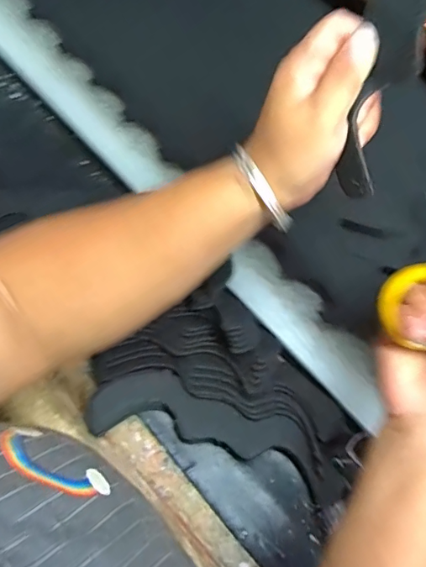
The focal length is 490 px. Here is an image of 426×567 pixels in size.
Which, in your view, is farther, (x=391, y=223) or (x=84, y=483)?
(x=391, y=223)

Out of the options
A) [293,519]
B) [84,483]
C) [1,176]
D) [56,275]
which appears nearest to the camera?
[84,483]

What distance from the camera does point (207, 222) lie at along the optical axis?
1.082ft

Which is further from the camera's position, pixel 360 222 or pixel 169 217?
pixel 360 222

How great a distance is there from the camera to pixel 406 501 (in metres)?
0.286

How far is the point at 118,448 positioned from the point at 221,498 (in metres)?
0.103

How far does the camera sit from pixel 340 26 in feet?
0.926

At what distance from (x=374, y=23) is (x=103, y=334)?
10.31 inches

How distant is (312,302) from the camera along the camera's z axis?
1.499 feet

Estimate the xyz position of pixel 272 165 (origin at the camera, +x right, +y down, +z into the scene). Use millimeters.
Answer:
(40, -76, 309)

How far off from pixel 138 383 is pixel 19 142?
0.312 metres

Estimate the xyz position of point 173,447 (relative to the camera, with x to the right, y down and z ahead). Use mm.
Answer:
(-32, 144, 452)

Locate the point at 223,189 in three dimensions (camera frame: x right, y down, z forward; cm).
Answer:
(0.9, -6.3, 32.5)

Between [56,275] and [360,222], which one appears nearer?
[56,275]

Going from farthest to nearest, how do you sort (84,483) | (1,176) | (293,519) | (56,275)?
(1,176), (293,519), (56,275), (84,483)

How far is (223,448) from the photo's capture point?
17.88 inches

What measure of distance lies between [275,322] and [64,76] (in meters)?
0.359

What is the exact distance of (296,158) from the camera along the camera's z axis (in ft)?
0.981

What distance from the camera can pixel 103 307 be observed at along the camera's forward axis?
0.337m

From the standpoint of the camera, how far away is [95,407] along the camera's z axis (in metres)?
0.441

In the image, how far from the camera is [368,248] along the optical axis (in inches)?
18.03

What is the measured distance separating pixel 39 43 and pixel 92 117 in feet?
0.367

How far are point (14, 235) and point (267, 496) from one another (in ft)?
0.977
